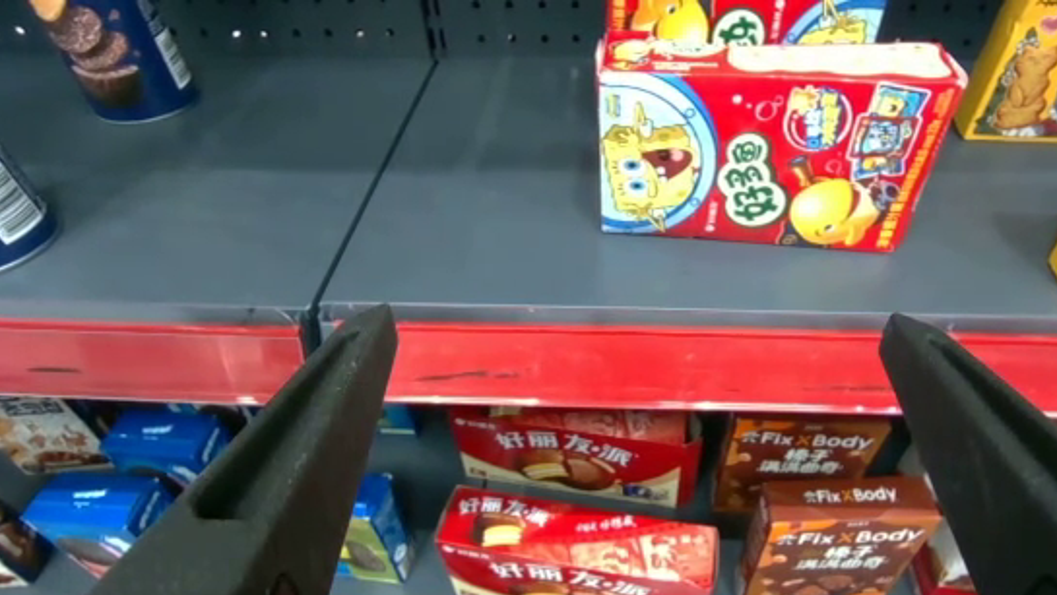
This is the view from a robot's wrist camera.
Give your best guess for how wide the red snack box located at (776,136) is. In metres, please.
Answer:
approx. 0.097 metres
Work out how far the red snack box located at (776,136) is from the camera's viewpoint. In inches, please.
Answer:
approx. 11.9 inches
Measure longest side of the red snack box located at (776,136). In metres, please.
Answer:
approx. 0.160 metres
